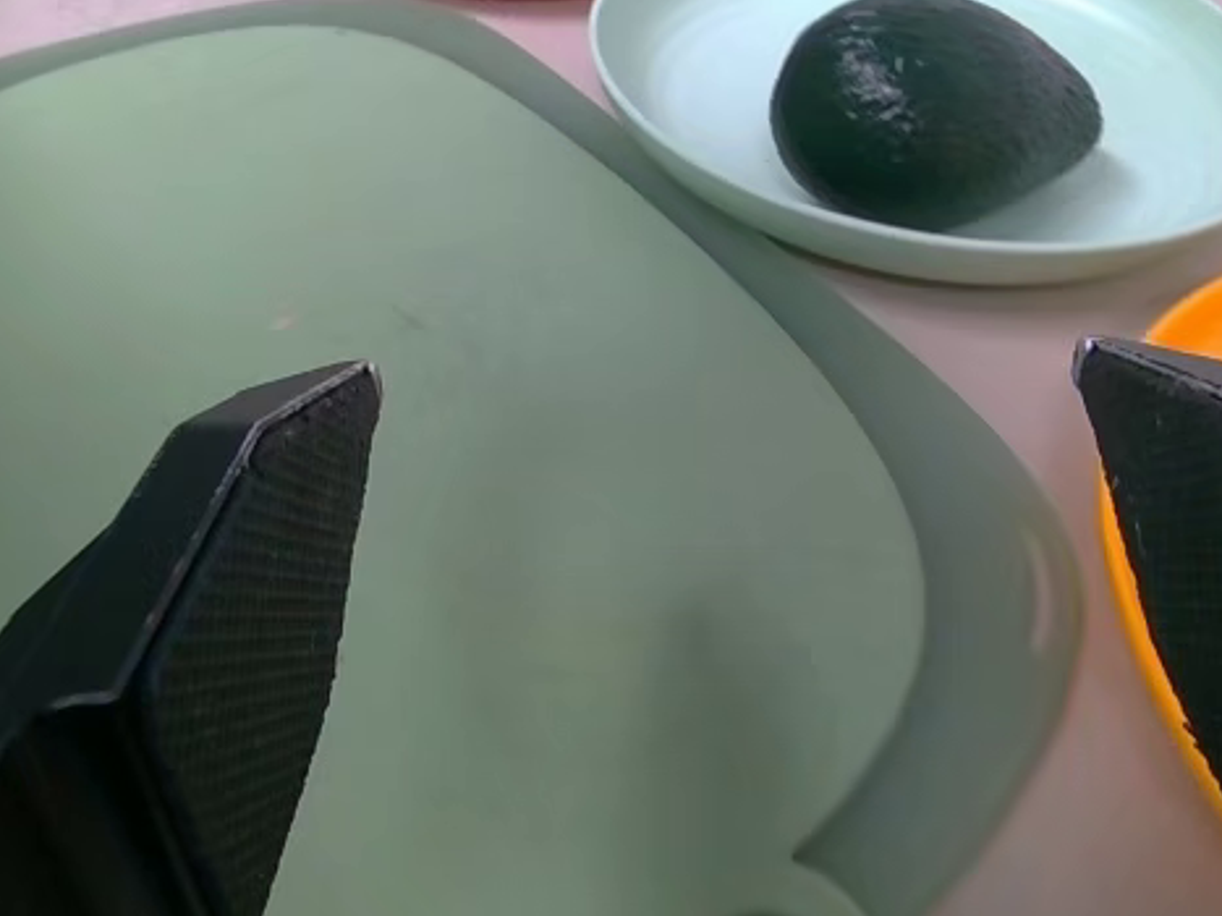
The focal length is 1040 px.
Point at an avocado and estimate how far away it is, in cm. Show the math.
Location: (925, 108)
Edge pixels: (773, 111), (1100, 111)
Size in pixels = 1100 - 773 = 327 px
Actual size ≈ 7.6 cm
Depth = focal length * actual size / size in pixels = 1040 * 7.6 / 327 = 24.2 cm
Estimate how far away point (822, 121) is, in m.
0.238
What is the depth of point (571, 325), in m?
0.227
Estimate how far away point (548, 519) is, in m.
0.189
